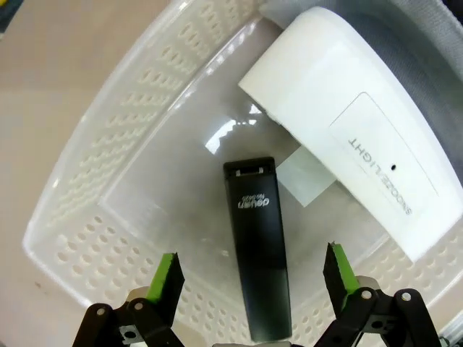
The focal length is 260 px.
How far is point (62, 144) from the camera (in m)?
0.17
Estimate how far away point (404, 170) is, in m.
0.10
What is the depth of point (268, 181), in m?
0.15
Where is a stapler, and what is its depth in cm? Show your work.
Position in the image: (260, 254)
Edges: (236, 253), (284, 247)
Size in the image = √((284 - 236)² + (253 - 247)²) = 48 px
True size ≈ 3.0 cm
Distance from the camera = focal length · true size / size in the image = 260 · 3.0 / 48 = 16.2 cm
